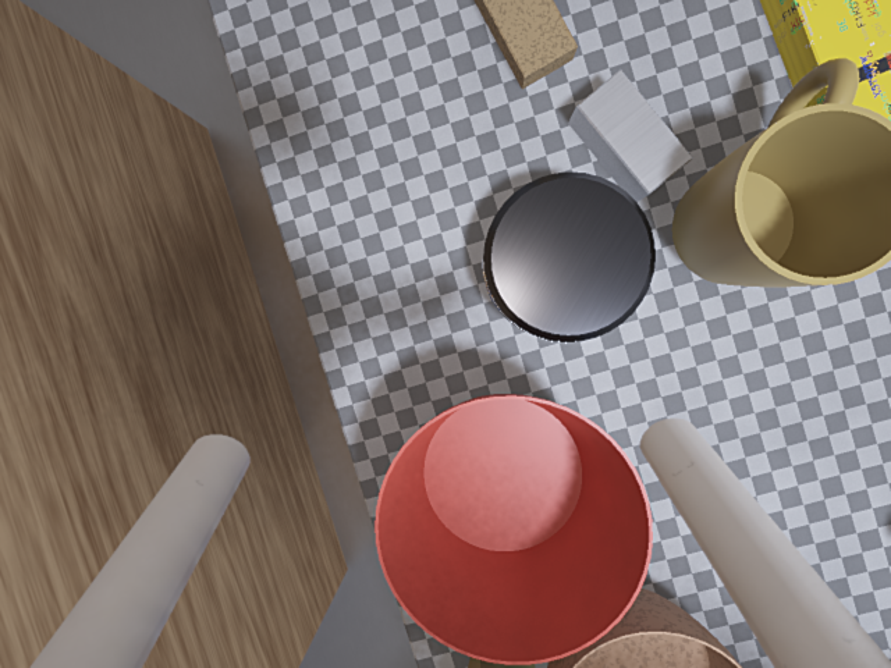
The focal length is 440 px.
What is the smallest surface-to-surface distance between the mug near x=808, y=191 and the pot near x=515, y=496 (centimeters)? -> 9.4
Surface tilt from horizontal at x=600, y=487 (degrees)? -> 79
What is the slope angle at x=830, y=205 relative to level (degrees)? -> 86
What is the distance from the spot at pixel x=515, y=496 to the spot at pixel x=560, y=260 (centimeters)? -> 13.7
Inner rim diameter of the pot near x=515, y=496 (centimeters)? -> 11.6
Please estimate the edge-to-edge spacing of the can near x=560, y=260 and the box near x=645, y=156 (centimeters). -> 1.1
